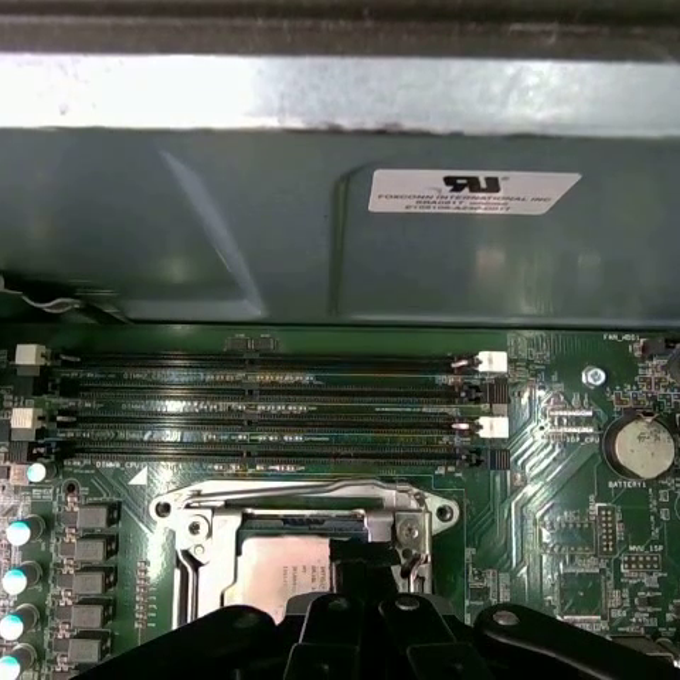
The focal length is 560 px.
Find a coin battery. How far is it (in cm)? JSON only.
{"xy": [641, 446], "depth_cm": 18.5}
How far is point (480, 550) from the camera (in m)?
0.19
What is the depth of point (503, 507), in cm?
18.8
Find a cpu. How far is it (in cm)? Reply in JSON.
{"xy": [279, 578], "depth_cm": 17.8}
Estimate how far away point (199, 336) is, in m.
0.20
